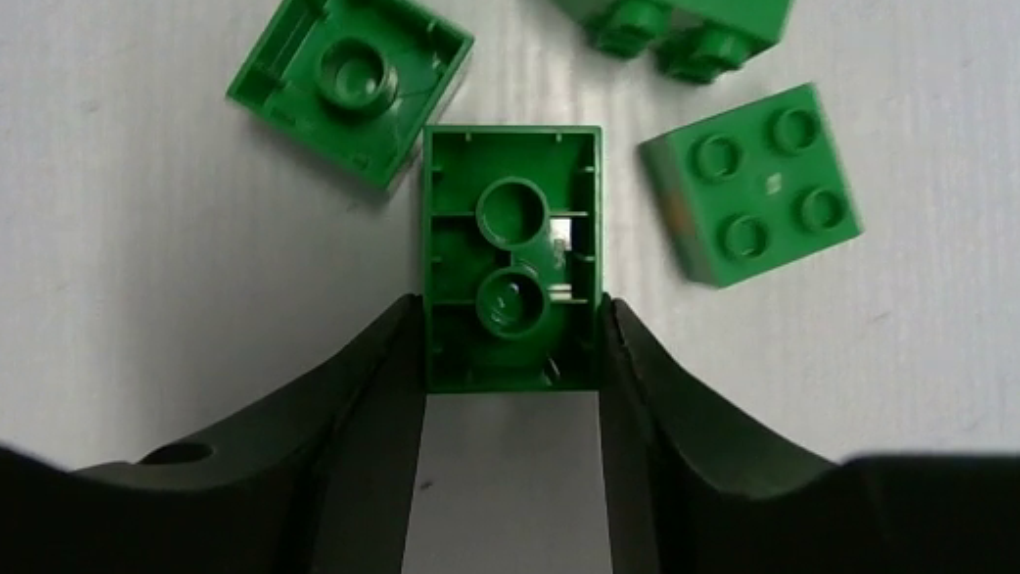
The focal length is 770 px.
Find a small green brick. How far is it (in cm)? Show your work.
Pixel: (347, 71)
Edge pixels: (272, 20), (429, 116)
Apparent span = √((429 − 272)² + (116 − 20)²) = 184 px
Real span ≈ 3.0 cm
Depth = focal length × real span ÷ apparent span = 770 × 3.0 ÷ 184 = 12.6 cm
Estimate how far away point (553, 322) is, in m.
0.141
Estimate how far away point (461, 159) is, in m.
0.140
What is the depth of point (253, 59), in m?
0.127
